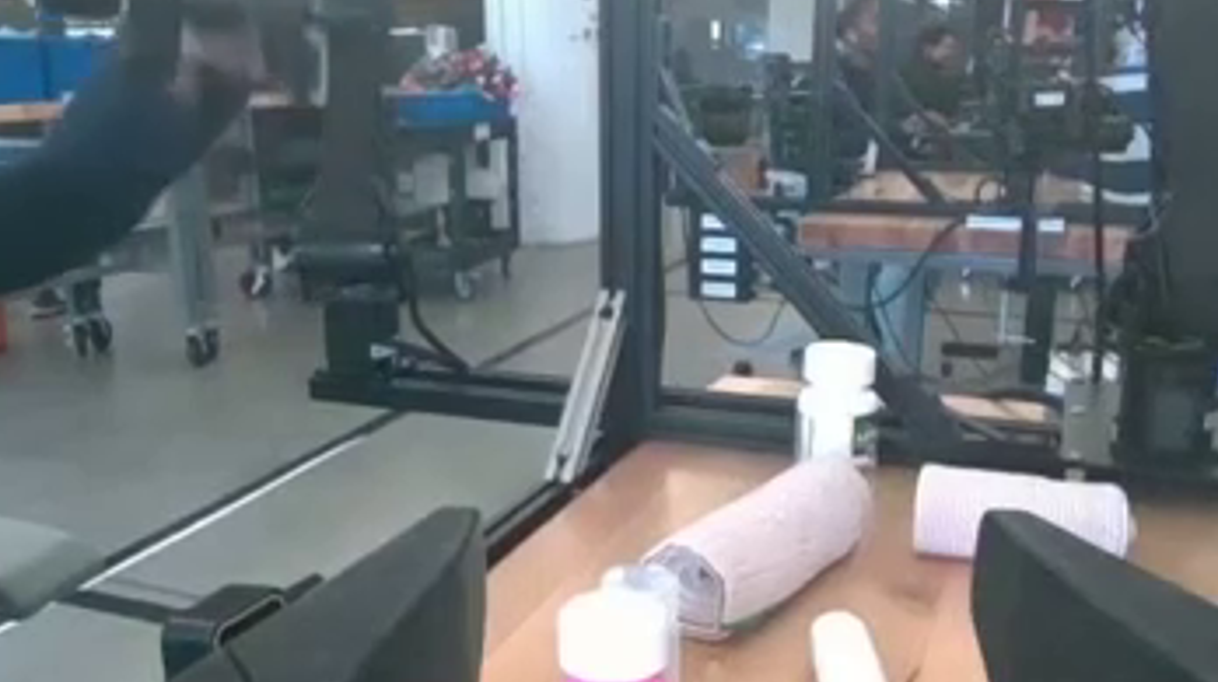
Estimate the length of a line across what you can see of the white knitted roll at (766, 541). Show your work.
Actual size ≈ 5.2 cm
Edge pixels: (743, 499), (796, 594)
Apparent size = sqrt((796 - 743)^2 + (594 - 499)^2) = 109 px
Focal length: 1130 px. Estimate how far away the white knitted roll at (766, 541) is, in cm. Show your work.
Distance from the camera = focal length * actual size / apparent size = 1130 * 5.2 / 109 = 53.9 cm
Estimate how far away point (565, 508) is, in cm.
71.1
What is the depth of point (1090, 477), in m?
0.714
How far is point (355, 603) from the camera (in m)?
0.083
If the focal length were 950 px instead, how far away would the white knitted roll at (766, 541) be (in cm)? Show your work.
Distance from the camera = focal length * actual size / apparent size = 950 * 5.2 / 109 = 45.3 cm
